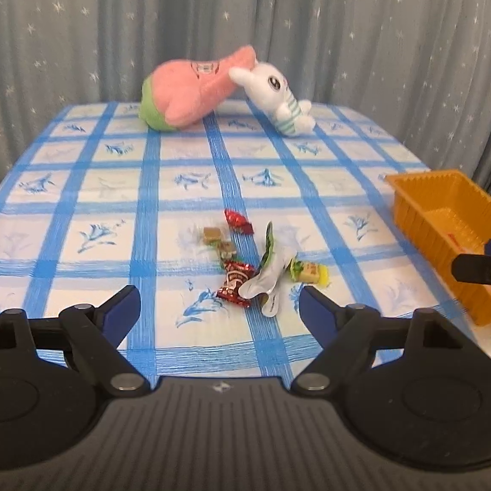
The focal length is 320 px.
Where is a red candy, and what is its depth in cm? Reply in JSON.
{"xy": [237, 221], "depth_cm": 37.4}
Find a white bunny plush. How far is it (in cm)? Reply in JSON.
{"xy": [265, 85], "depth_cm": 53.2}
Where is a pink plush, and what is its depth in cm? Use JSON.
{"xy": [187, 89], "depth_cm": 53.2}
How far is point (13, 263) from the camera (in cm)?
31.3
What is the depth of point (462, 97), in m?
0.874
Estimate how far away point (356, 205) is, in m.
0.450
